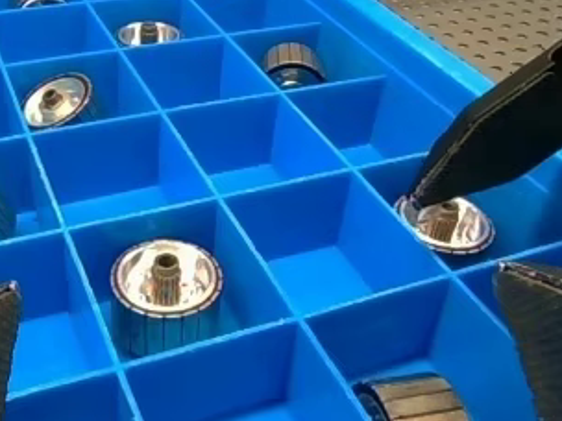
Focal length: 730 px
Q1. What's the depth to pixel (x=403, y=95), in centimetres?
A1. approximately 32 centimetres

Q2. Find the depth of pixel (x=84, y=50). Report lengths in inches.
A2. approximately 15 inches

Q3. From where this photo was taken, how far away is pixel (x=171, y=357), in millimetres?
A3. approximately 207 millimetres

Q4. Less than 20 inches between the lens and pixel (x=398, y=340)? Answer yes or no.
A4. yes

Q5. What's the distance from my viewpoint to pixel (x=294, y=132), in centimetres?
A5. approximately 31 centimetres

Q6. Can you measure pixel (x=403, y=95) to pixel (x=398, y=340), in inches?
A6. approximately 5 inches

